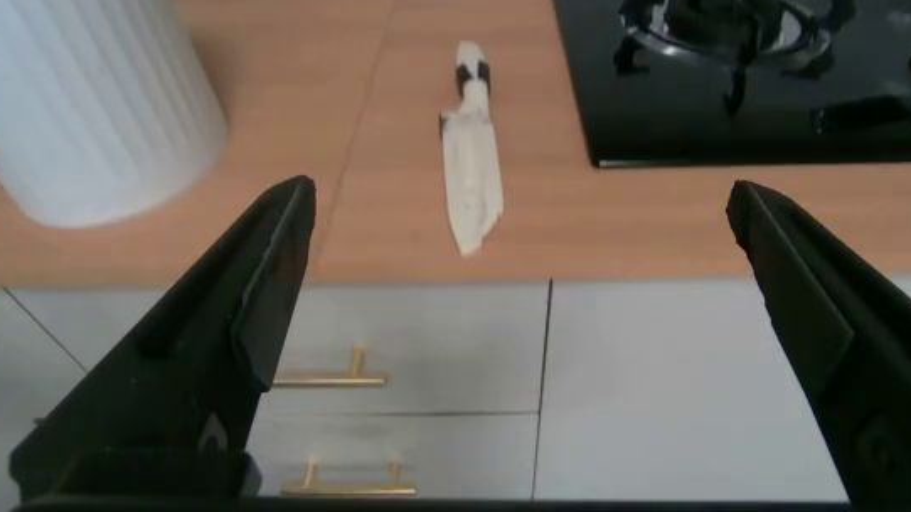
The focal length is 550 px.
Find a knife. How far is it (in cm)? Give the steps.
Location: (474, 167)
Opposite edges: (444, 151), (497, 145)
Size in pixels = sqrt((497 - 444)**2 + (151 - 145)**2) = 53 px
Real size ~ 4.1 cm
Distance from the camera = focal length * real size / size in pixels = 550 * 4.1 / 53 = 42.5 cm
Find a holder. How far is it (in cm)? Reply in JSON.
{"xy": [66, 58], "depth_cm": 32.2}
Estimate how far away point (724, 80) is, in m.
0.49
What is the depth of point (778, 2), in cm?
57.2
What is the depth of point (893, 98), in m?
0.46
